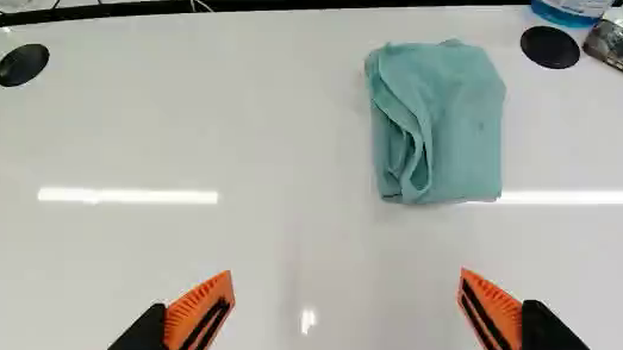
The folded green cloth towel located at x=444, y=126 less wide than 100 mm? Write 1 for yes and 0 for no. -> 0
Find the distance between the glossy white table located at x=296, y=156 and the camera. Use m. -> Roughly 0.371 m.
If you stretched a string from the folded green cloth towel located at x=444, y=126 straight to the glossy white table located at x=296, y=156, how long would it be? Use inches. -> Around 7.6 in.
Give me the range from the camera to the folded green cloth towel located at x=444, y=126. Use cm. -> I'd say 35.4 cm.
